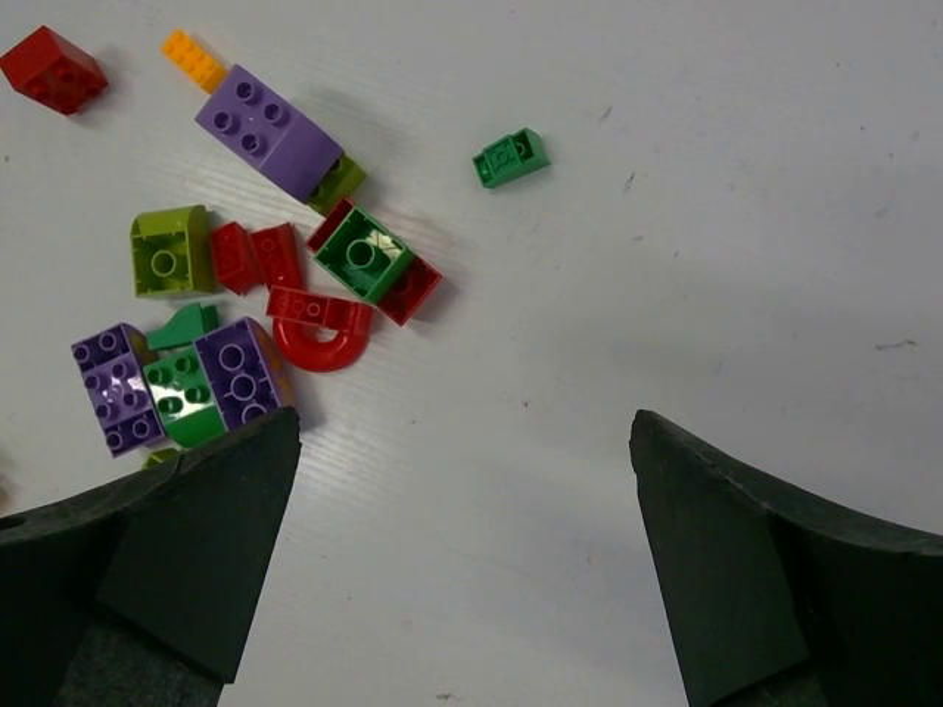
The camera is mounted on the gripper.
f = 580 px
> do i go right to grab the small green brick located at (361, 254)? True or false?
false
> Where does the purple brick located at (251, 118) sit, left or right, with respect to the gripper?
left
> Work out how far the purple brick located at (251, 118) is from the camera's viewpoint.
~24.9 cm
> Quick check: fingertips to the small green brick located at (361, 254), along the approach axis, how far?
~12.5 cm
